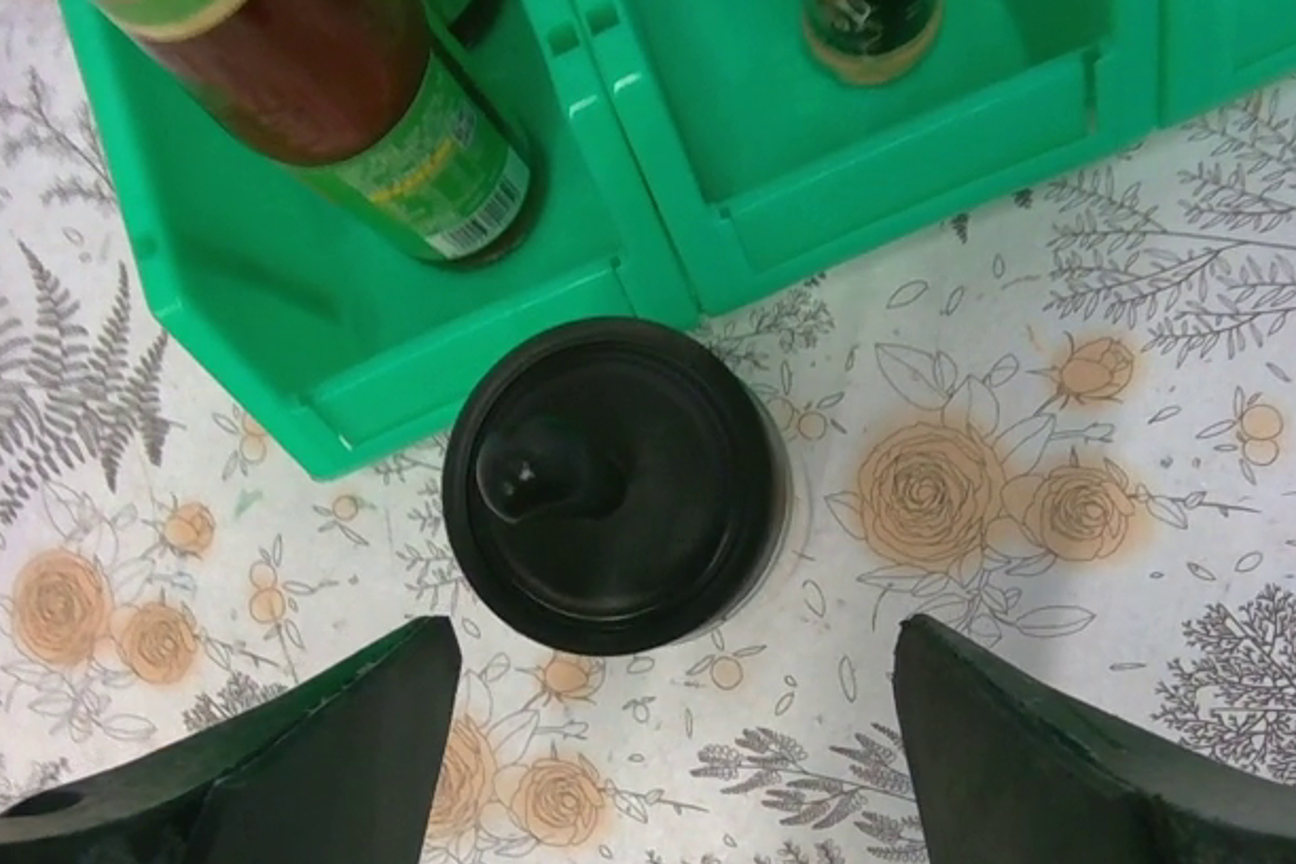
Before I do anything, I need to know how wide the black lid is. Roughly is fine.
60mm

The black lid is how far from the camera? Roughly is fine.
148mm

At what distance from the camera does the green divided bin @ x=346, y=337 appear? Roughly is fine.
283mm

